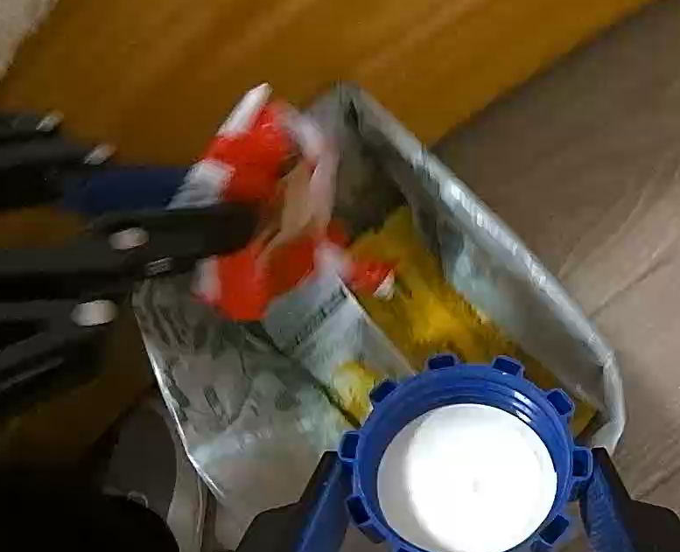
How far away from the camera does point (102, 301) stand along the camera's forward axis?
127 mm

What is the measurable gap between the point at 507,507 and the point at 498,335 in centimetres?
26.9

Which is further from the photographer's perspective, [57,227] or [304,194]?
[57,227]

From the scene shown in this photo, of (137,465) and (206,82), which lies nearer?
(206,82)

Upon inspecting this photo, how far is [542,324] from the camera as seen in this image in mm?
303

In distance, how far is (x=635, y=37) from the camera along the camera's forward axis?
435mm

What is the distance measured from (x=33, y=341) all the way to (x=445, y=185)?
224 millimetres

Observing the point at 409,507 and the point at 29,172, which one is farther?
the point at 29,172

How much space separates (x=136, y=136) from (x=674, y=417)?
0.413 metres

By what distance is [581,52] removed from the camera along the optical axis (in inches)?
17.91

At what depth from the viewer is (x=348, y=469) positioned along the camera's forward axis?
0.111m

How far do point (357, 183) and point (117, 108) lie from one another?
18.7cm

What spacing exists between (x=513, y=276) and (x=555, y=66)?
0.957ft

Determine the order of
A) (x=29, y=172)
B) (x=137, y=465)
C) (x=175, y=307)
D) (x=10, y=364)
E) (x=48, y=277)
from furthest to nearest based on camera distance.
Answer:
(x=137, y=465) → (x=175, y=307) → (x=29, y=172) → (x=48, y=277) → (x=10, y=364)

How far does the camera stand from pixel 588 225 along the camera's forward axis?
40.9 centimetres

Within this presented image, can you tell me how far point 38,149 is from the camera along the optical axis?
16.1cm

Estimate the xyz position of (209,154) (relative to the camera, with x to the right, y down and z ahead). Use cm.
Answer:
(-4.7, -4.3, 18.4)

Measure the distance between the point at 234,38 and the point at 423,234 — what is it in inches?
8.18

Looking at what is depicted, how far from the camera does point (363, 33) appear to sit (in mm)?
300

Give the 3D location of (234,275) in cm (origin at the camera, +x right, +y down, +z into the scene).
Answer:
(-3.9, -0.1, 19.2)

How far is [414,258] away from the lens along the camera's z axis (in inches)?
15.96

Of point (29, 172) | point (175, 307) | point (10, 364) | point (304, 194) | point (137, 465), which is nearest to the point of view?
point (10, 364)

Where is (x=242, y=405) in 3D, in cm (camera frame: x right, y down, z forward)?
(-6.7, 8.3, 34.6)
